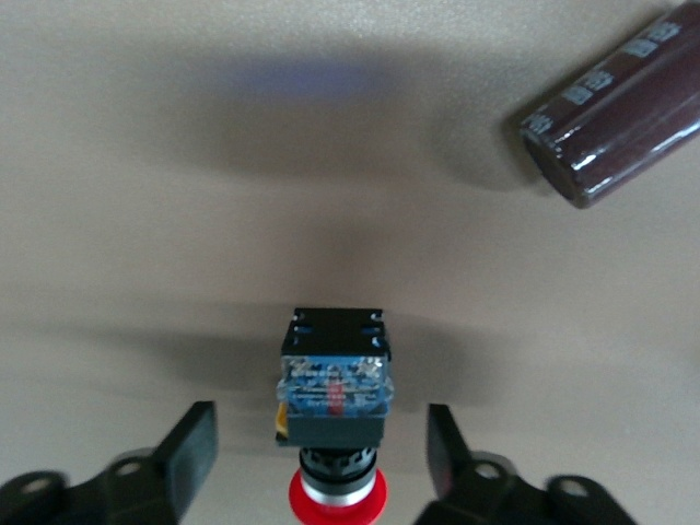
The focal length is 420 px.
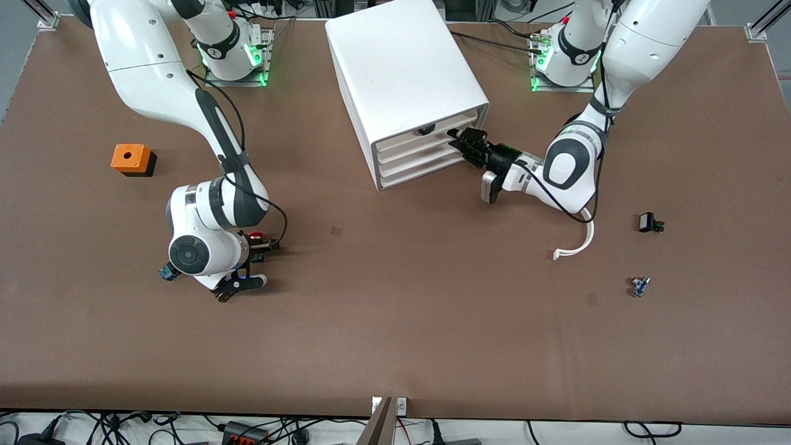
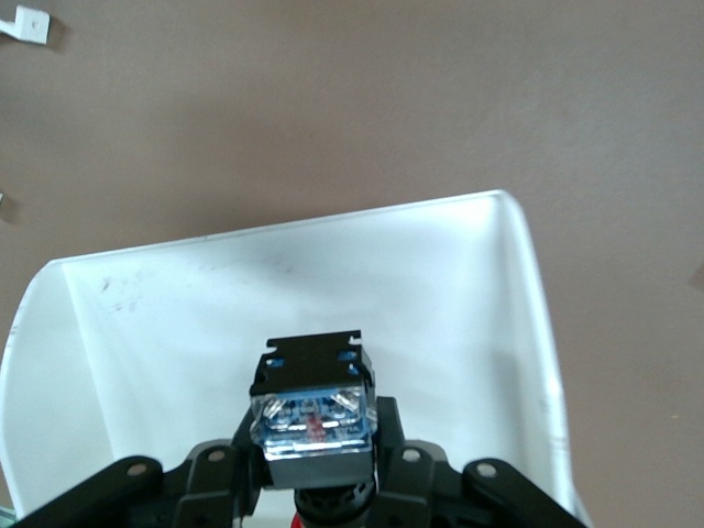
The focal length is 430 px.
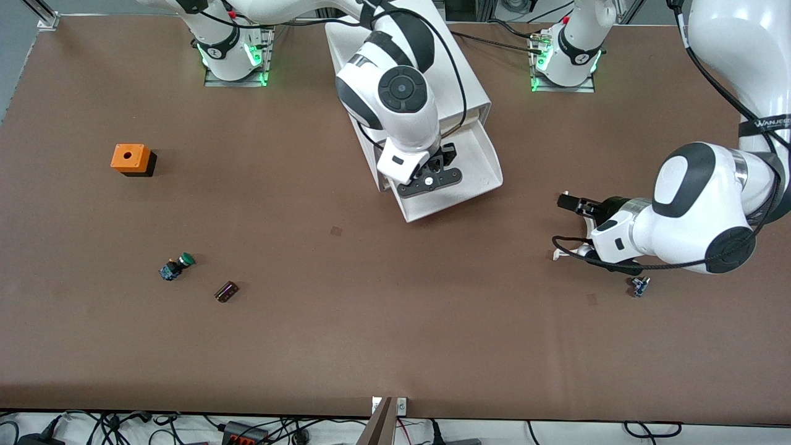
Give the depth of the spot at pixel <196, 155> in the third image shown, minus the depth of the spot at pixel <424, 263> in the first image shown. 22.4 cm
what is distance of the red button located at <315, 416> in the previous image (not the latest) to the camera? 12.4 cm
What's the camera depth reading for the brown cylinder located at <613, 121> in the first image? 10.1 cm
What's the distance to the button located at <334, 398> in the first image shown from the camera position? 13.5 cm
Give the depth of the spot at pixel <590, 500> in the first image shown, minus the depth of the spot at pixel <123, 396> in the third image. -16.5 cm
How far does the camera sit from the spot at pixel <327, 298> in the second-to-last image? 23.8 cm
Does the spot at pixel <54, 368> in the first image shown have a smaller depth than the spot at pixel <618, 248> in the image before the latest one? yes
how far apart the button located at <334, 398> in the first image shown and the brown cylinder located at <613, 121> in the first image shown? 10.9 cm
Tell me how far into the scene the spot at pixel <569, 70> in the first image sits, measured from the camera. 11.8 cm
